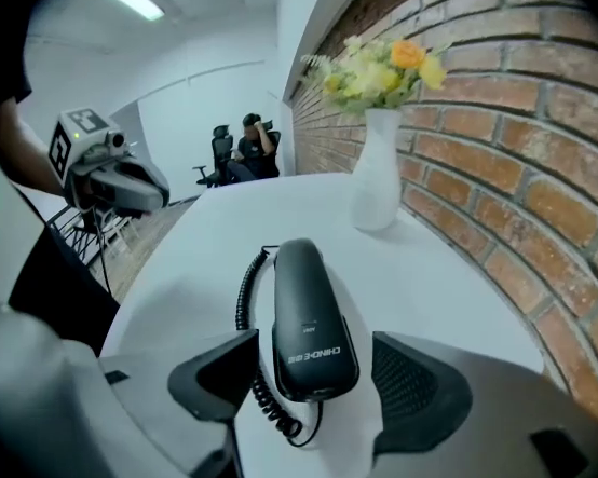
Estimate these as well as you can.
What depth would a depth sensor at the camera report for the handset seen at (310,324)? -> 3.9 inches
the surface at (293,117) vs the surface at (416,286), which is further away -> The surface at (293,117)
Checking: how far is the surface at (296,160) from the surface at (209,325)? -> 99.2 inches
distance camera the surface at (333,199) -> 16.5 inches
